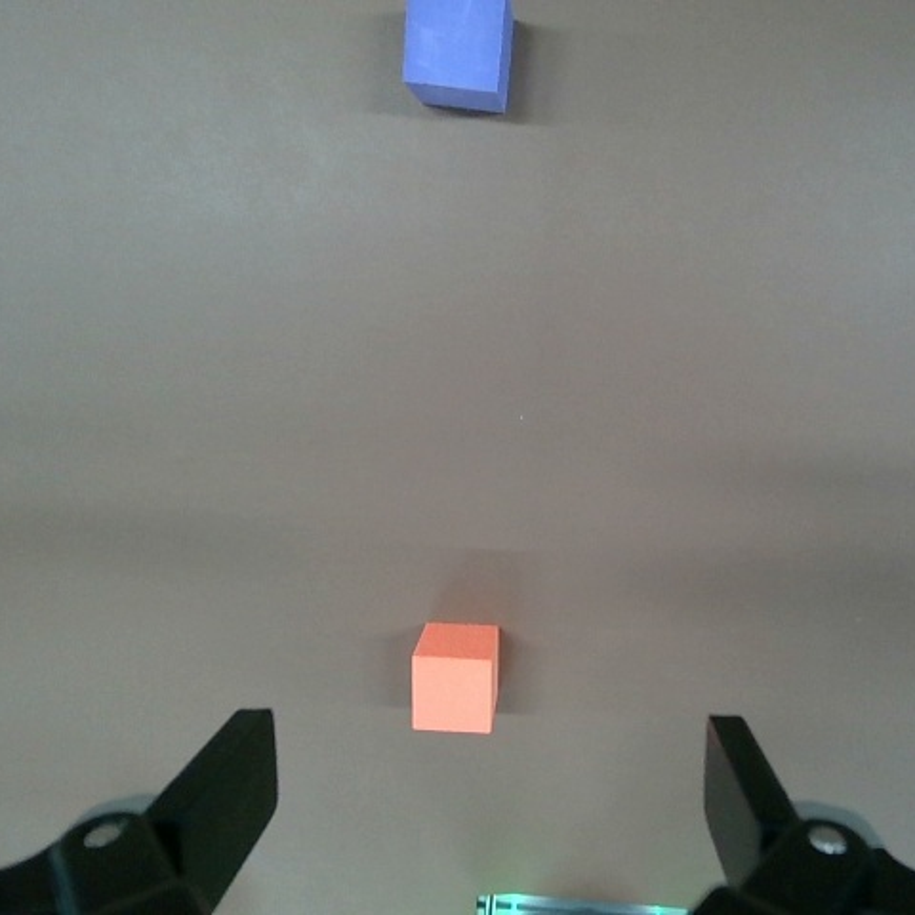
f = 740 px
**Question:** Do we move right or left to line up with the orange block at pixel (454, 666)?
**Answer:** left

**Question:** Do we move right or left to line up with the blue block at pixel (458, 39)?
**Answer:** left

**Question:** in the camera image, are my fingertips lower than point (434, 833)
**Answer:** no

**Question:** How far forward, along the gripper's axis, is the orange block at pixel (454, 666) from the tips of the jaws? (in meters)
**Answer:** ~0.382 m

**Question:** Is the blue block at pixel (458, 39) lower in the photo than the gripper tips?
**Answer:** no

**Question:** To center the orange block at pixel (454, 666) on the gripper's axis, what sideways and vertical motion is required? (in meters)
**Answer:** left 0.055 m and down 0.141 m

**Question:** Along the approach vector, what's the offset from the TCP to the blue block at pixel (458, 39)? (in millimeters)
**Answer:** ~315 mm

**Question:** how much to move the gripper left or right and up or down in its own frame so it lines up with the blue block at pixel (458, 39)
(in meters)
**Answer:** left 0.039 m and up 0.281 m

